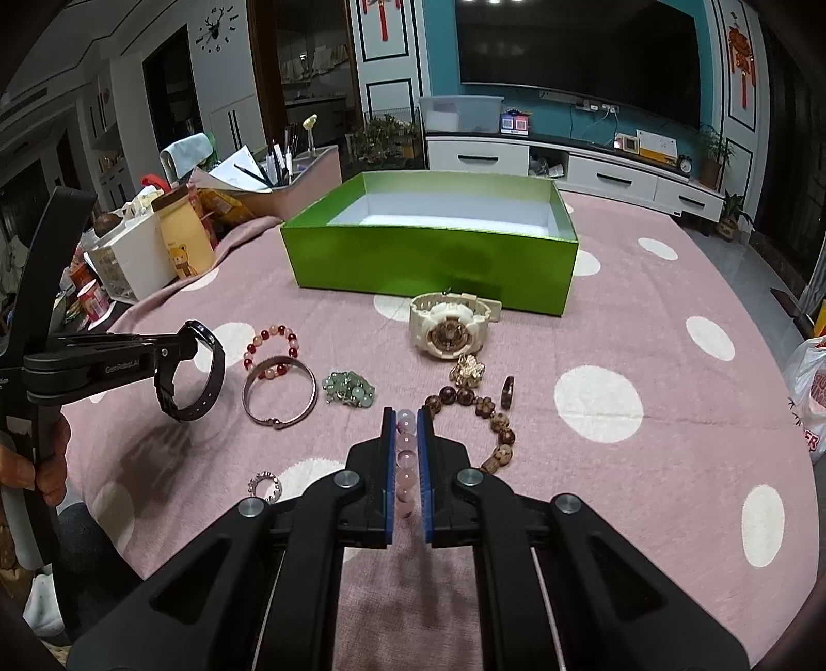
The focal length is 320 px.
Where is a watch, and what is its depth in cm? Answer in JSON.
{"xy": [448, 324], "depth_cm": 22.2}
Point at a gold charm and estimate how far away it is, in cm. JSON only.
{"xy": [469, 371], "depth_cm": 21.1}
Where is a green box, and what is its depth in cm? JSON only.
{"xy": [400, 232], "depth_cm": 25.3}
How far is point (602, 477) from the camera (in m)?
0.153
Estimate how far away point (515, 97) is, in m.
1.517
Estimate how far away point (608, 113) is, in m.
1.345
